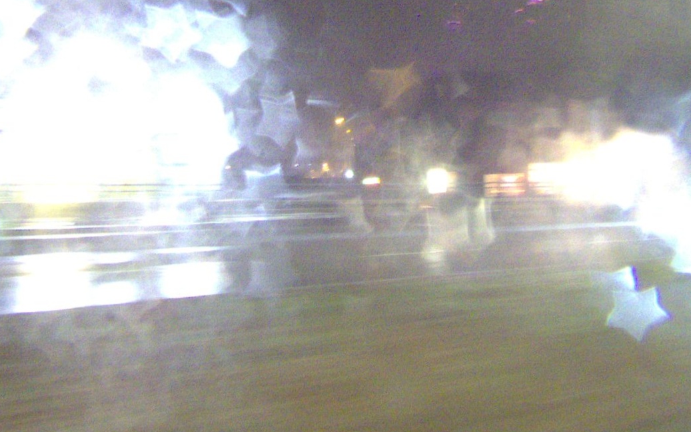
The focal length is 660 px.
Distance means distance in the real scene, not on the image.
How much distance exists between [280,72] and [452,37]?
1102 centimetres

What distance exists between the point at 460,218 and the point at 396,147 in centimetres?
1899

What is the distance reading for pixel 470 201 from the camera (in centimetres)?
1928

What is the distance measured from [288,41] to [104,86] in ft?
47.6

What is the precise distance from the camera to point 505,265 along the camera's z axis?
31.8 feet

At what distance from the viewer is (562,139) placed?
37.0m

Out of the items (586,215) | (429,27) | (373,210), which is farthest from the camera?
(373,210)

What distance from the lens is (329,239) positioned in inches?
637

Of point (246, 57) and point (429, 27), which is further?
point (246, 57)

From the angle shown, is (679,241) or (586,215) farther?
(586,215)

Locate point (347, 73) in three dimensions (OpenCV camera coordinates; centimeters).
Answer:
(4, -352, 1669)

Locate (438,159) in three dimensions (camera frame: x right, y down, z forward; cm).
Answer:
(487, -293, 3499)

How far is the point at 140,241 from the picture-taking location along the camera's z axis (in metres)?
13.6

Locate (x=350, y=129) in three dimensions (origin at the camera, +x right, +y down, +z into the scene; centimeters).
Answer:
(11, -221, 1732)

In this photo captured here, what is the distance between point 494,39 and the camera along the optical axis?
7.33 m

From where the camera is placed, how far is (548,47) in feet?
23.9

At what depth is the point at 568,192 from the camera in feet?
69.8

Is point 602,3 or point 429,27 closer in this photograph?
point 602,3

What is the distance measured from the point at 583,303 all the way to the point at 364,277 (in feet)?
8.49

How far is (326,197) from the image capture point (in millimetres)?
16692

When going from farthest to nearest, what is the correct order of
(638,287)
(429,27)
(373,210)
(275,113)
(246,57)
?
(373,210) → (275,113) → (246,57) → (638,287) → (429,27)

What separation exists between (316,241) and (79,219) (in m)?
6.20

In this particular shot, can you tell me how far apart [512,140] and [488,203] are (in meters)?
16.2
